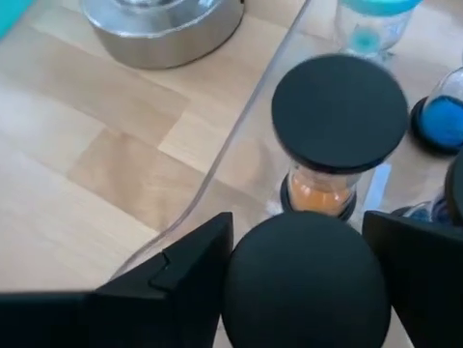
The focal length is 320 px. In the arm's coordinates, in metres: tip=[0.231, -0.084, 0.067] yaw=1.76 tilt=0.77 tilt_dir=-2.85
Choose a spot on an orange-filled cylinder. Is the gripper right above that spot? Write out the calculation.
Orange-filled cylinder: pixel (337, 122)
Going straight down, the gripper lands at: (302, 226)
Error right in the image ≈ 0.013 m
Error up in the image ≈ 0.031 m
Image right, in the arm's axes = (cos(yaw), sin(yaw)) = (cos(1.76), sin(1.76)) = (-0.188, 0.982)
Image up, in the arm's axes = (-sin(yaw), cos(yaw)) = (-0.982, -0.188)
Move = error right × image right + error up × image up = 0.013 × (-0.188, 0.982) + 0.031 × (-0.982, -0.188) = (-0.033, 0.007) m
Goal = tip + move = (0.231, -0.084) + (-0.033, 0.007) = (0.198, -0.077) m
Length of the move = √((-0.033)² + 0.007²) = 0.034 m
Lined up (within 0.02 m)? 0.034 ≥ 0.02, so no
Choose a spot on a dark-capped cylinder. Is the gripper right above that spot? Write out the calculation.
Dark-capped cylinder: pixel (302, 284)
Going straight down, the gripper lands at: (302, 226)
Error right in the image ≈ 0.000 m
Error up in the image ≈ -0.020 m
Image right, in the arm's axes = (cos(yaw), sin(yaw)) = (cos(1.76), sin(1.76)) = (-0.188, 0.982)
Image up, in the arm's axes = (-sin(yaw), cos(yaw)) = (-0.982, -0.188)
Move = error right × image right + error up × image up = 0.000 × (-0.188, 0.982) + (-0.020) × (-0.982, -0.188) = (0.020, 0.004) m
Goal = tip + move = (0.231, -0.084) + (0.020, 0.004) = (0.251, -0.080) m
Length of the move = √(0.020² + 0.004²) = 0.02040 m
Lined up (within 0.02 m)? 0.02040 ≥ 0.02, so no
